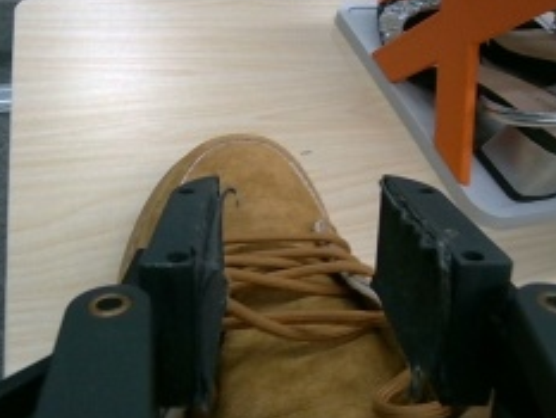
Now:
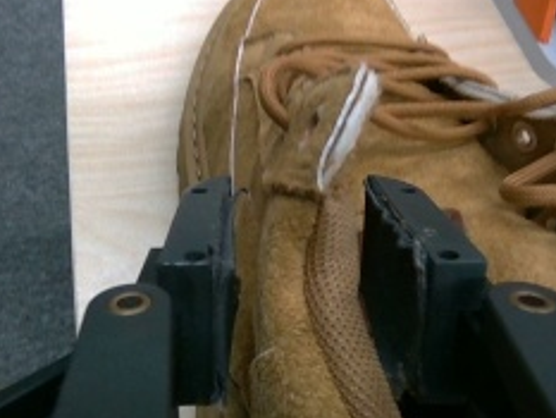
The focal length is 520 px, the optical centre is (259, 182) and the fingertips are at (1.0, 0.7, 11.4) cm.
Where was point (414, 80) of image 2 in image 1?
[309, 274]
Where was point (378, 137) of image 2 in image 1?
[272, 340]
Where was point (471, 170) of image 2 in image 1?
[360, 369]
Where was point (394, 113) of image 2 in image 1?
[282, 320]
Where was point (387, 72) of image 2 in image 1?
[283, 270]
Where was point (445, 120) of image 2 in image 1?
[330, 321]
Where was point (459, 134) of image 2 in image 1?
[349, 333]
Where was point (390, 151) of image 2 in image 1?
[286, 352]
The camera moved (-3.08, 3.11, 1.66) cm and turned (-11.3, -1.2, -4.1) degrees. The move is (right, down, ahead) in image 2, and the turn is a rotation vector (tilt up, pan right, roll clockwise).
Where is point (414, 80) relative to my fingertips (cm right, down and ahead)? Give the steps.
Same point in image 1: (309, 274)
Lens distortion: small
With the camera's turn undone = (309, 274) rotated by (11.3, 1.2, 4.1) degrees = (316, 174)
Shift in x = 316 - 414 = -98 px
Pixels from centre = 316 - 259 = 57 px
Depth = (focal length * move right - pixels from centre * move ahead) / shift = (520 * (-3.08) - 57 * 1.66) / (-98) = (-1601.6 - 94.62) / (-98) = -1696.22 / (-98) = 17.3 cm
Right of the camera = (x - centre x) * depth / focal length = (414 - 259) * 17.3 / 520 = 5.2 cm
Down from the camera = (y - centre y) * depth / focal length = (80 - 182) * 17.3 / 520 = -3.4 cm
From the fingertips = (right, down, depth) - fingertips = (5.2, -3.4, 17.3) - (1.0, 0.7, 11.4) = (4.2, -4.1, 5.9) cm
Between the fingers? no
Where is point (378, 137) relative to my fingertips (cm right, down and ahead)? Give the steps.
Same point in image 1: (272, 340)
Lens distortion: small
With the camera's turn undone = (272, 340) rotated by (11.3, 1.2, 4.1) degrees = (275, 234)
Shift in x = 275 - 378 = -103 px
Pixels from centre = 275 - 259 = 16 px
Depth = (focal length * move right - pixels from centre * move ahead) / shift = (520 * (-3.08) - 16 * 1.66) / (-103) = (-1601.6 - 26.56) / (-103) = -1628.16 / (-103) = 15.8 cm
Right of the camera = (x - centre x) * depth / focal length = (378 - 259) * 15.8 / 520 = 3.6 cm
Down from the camera = (y - centre y) * depth / focal length = (137 - 182) * 15.8 / 520 = -1.4 cm
From the fingertips = (right, down, depth) - fingertips = (3.6, -1.4, 15.8) - (1.0, 0.7, 11.4) = (2.6, -2.1, 4.4) cm
Between the fingers? no
